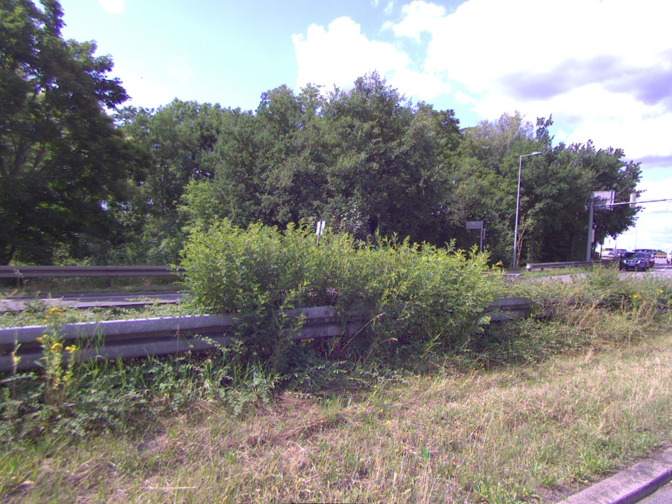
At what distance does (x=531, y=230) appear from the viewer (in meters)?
36.8

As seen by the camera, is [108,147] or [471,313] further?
[108,147]

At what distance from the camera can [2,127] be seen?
11.8m

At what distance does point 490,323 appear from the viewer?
5404mm

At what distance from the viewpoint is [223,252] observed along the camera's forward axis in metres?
3.58

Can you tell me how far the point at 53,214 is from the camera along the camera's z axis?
14187 mm

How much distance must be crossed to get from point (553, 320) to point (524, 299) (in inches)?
19.8

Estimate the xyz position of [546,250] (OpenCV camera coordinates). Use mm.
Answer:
(23309, -121, 46831)

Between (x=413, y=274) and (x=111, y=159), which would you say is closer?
(x=413, y=274)

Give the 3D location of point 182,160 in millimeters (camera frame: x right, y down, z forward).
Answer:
(-14571, -8365, 38905)

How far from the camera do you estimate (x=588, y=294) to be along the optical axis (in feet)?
22.3

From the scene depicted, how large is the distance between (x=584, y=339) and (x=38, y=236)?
1622 centimetres

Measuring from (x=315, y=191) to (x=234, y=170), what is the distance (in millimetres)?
6909

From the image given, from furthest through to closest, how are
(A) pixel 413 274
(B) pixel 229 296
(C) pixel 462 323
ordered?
1. (C) pixel 462 323
2. (A) pixel 413 274
3. (B) pixel 229 296

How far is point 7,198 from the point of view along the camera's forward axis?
1354 cm

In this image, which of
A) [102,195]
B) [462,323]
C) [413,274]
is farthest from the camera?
[102,195]

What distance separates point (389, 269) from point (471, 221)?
23.1 m

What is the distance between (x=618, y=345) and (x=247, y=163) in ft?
86.2

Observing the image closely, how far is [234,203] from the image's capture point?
24115 millimetres

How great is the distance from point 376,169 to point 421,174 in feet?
10.3

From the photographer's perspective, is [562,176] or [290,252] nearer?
[290,252]

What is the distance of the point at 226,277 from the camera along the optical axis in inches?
138

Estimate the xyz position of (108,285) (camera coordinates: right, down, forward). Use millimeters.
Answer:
(-7016, 1004, 12531)
